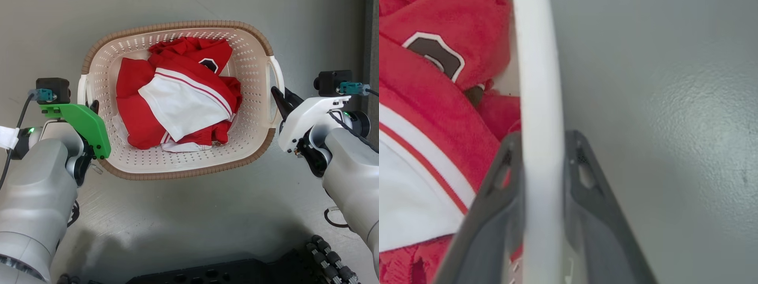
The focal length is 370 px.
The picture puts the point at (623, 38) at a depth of 9.3 inches.
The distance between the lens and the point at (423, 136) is 7.0 inches.
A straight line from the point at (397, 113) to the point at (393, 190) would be 1.5 inches long.
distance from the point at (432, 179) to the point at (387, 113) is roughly 1.6 inches
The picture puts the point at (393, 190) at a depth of 6.9 inches.
